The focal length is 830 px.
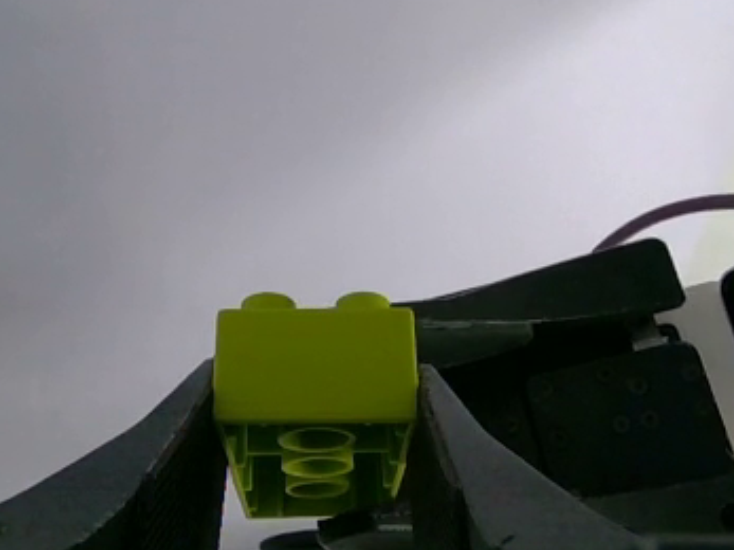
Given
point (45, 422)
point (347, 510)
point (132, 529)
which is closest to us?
point (132, 529)

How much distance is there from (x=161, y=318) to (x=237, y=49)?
0.846 ft

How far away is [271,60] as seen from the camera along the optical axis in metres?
0.680

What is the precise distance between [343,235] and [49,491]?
68.7cm

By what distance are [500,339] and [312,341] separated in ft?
0.315

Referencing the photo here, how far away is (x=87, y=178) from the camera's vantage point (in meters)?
0.688

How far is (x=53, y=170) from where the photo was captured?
67.7 centimetres

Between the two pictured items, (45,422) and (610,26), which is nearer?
(610,26)

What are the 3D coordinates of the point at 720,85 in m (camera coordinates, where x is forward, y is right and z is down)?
(0.790, 0.336, -0.180)

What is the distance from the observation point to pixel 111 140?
67.8 cm

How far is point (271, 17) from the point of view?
0.664 metres

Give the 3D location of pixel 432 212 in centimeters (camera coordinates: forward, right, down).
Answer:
(78.1, 6.1, -5.9)

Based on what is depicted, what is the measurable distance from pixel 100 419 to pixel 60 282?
0.155 meters

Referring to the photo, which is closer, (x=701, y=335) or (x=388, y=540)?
(x=388, y=540)

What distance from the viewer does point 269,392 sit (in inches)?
4.94

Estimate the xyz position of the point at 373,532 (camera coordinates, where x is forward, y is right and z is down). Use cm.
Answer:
(16.5, 0.1, 5.1)

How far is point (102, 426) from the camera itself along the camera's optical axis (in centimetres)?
80.5

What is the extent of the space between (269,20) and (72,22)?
0.152m

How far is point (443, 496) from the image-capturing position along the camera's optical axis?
0.299 feet

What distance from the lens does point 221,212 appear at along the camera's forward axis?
28.79 inches

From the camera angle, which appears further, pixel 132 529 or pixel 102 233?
pixel 102 233

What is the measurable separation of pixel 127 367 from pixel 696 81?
60.2 centimetres

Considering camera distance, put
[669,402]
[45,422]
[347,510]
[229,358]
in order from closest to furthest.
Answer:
[229,358] → [347,510] → [669,402] → [45,422]
